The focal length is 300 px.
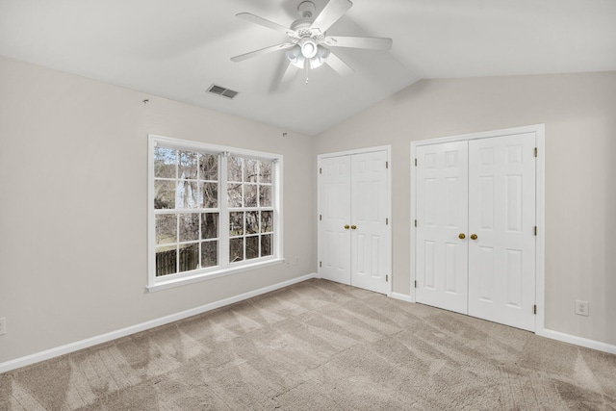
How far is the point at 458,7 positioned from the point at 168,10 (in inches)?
81.1

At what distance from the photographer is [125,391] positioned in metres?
2.10

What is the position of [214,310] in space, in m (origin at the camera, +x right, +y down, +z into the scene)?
(-1.13, 1.26, 3.59)

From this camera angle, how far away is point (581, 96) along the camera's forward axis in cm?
277

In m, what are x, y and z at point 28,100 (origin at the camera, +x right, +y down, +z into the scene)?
(-2.25, -0.84, 2.41)

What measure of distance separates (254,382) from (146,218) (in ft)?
6.38

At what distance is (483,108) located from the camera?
10.9ft

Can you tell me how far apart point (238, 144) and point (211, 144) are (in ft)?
1.30

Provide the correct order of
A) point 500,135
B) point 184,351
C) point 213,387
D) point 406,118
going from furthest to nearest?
point 406,118, point 500,135, point 184,351, point 213,387

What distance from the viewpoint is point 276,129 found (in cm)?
440

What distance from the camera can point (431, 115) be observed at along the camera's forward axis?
369 cm

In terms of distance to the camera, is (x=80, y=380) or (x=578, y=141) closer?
(x=80, y=380)

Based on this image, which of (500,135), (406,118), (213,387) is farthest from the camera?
(406,118)

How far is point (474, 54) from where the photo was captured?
2.81m

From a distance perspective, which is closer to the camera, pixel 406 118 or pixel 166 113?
pixel 166 113

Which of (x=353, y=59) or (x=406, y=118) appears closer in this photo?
(x=353, y=59)

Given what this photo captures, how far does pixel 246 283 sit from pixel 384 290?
1893 millimetres

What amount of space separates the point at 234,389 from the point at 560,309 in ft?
10.1

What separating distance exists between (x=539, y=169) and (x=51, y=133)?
4486 millimetres

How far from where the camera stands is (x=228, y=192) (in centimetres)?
396

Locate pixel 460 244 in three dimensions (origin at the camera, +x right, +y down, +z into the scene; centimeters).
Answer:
(178, 46, 350)

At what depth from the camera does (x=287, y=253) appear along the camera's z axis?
15.0 ft

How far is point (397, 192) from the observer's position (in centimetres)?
400
